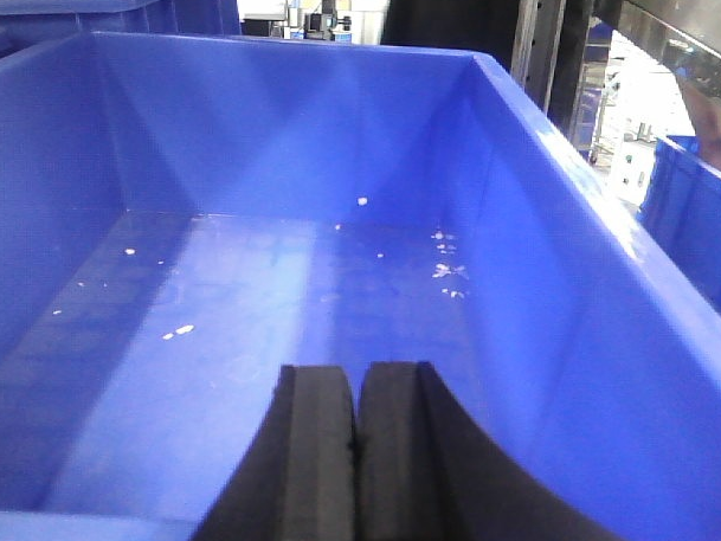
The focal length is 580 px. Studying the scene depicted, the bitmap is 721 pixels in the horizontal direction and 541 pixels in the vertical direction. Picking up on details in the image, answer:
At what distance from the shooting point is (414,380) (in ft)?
0.349

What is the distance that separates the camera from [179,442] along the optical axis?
33.5cm

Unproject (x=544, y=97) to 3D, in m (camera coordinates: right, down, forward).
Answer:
(0.262, -0.247, 0.838)

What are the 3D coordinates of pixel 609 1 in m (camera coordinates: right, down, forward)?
(0.332, -0.360, 0.784)

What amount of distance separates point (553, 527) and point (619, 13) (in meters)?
0.841

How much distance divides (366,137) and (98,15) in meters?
0.247

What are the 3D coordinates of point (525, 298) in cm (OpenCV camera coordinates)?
(8.9, 1.5, 32.2)

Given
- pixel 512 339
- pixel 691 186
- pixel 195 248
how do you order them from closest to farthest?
pixel 512 339, pixel 195 248, pixel 691 186

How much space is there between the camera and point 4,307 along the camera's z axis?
378mm

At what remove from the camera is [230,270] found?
1.600 feet

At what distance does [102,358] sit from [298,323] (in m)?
0.133

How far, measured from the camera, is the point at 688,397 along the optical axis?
0.169 m

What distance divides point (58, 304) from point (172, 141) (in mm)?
179

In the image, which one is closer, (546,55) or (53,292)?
(53,292)

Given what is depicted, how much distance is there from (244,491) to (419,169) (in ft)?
1.596

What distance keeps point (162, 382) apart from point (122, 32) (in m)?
0.305

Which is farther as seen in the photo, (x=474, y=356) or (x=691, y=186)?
(x=691, y=186)

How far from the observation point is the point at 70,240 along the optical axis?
459mm

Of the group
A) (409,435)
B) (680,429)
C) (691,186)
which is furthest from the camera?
(691,186)

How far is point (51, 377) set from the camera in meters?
0.372

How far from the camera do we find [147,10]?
1.697 feet

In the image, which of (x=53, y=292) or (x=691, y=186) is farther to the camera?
(x=691, y=186)

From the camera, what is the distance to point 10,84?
376 mm
